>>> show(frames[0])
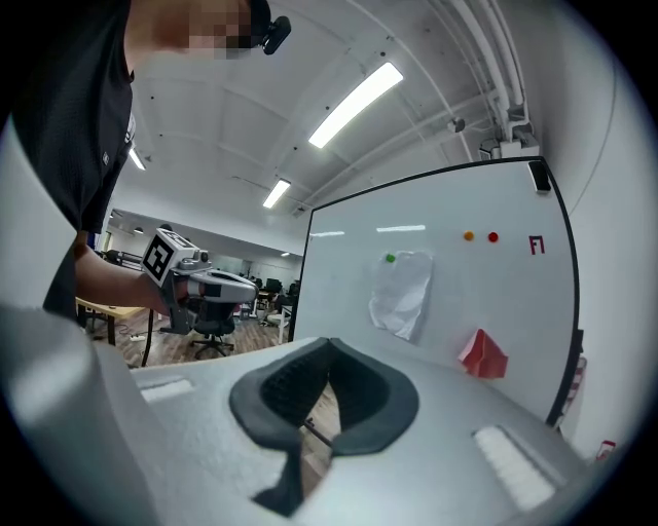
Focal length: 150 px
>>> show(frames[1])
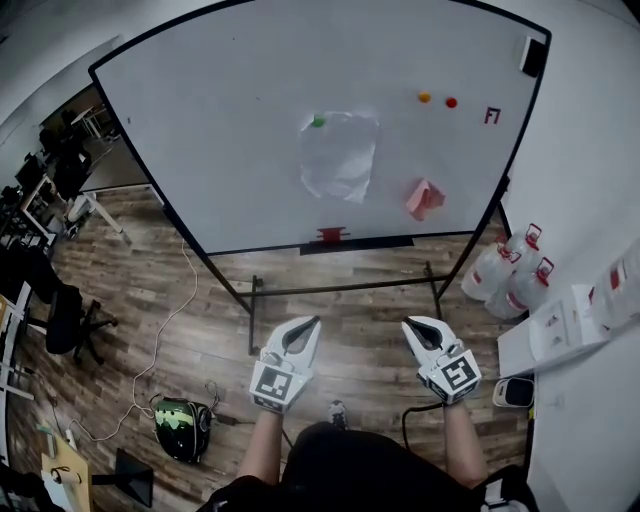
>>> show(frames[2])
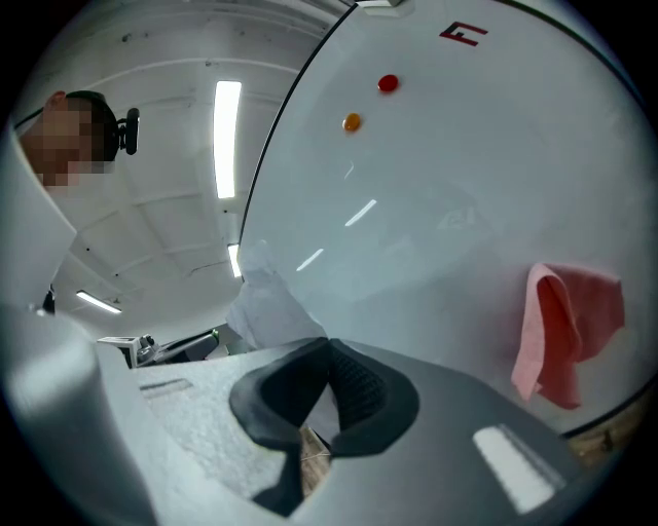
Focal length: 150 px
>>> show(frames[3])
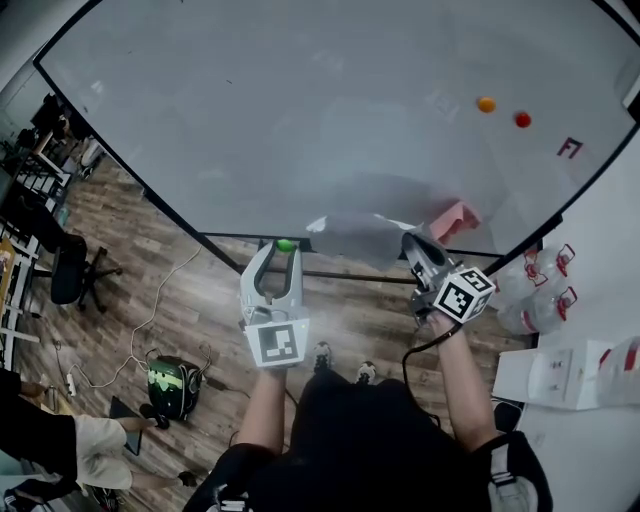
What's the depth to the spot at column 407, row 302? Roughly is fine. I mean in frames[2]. ~18 centimetres
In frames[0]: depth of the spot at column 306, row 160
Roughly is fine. ~291 centimetres
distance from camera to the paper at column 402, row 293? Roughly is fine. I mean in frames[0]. ~52 centimetres
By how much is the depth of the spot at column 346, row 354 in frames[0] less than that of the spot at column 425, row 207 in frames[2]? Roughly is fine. 7 centimetres
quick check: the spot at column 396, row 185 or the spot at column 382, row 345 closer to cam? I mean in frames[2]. the spot at column 396, row 185
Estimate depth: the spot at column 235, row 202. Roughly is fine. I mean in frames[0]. ~384 centimetres
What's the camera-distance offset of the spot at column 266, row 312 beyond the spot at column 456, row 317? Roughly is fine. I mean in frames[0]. ~379 centimetres
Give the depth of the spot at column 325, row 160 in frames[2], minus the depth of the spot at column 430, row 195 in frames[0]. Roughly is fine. -27 centimetres
